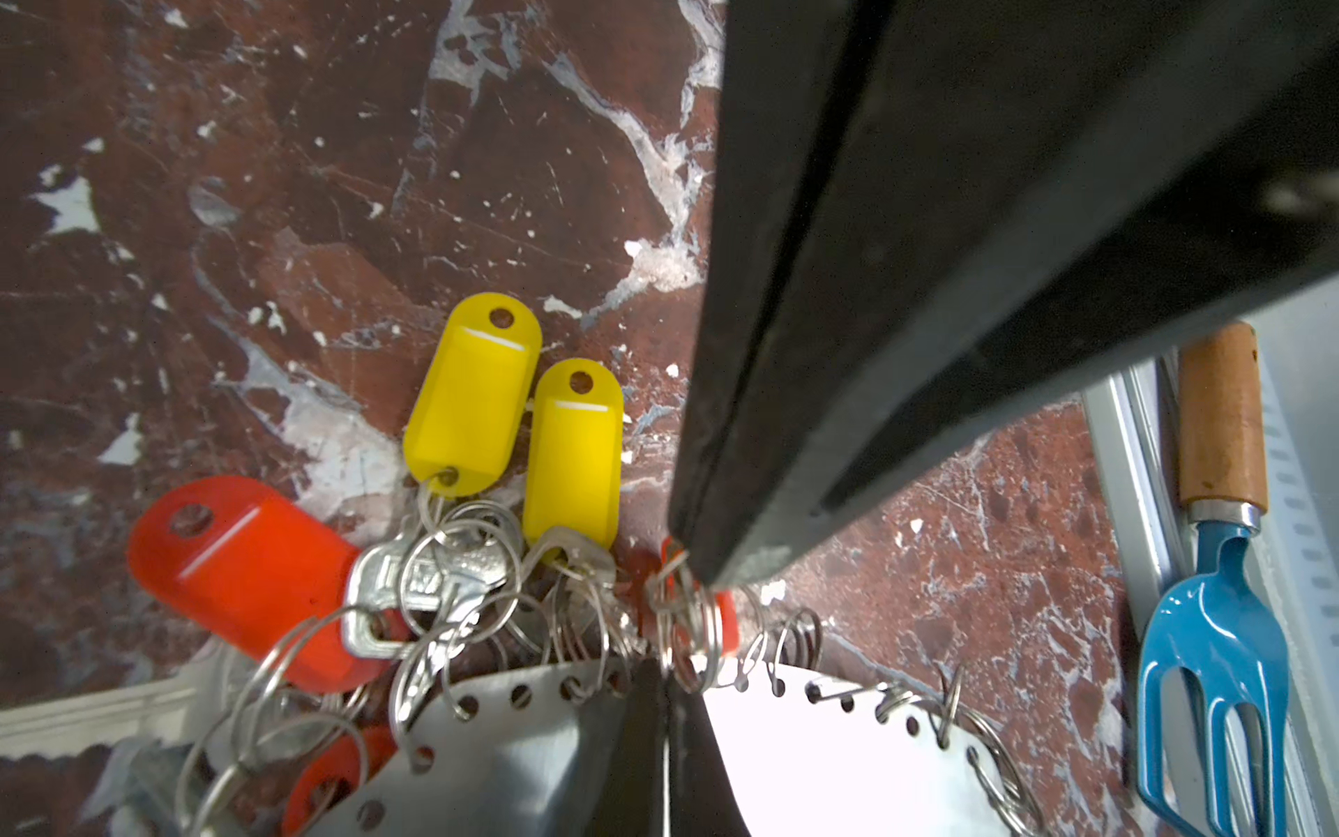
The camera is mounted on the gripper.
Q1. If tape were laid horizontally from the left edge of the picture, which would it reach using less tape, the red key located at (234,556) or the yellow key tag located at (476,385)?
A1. The red key

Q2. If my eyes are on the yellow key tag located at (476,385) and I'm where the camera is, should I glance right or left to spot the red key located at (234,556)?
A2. Left

